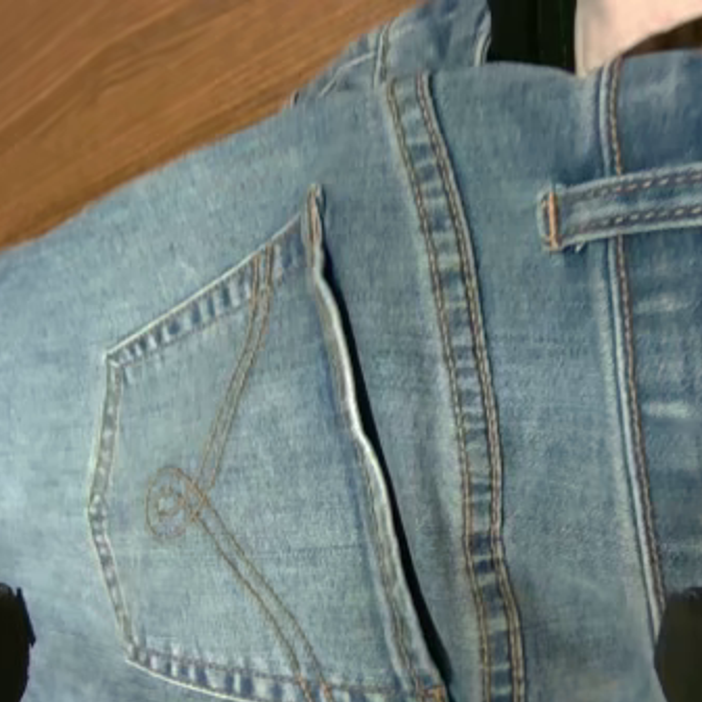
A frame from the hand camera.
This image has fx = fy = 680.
1. how far do the fingers have to go forward to get to the jeans near x=291, y=487
Measure in cm. A rough figure will do. Return JSON.
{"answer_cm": 12}
2. Is the jeans near x=291, y=487 leftward or rightward of the gripper? Return JSON.
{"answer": "left"}
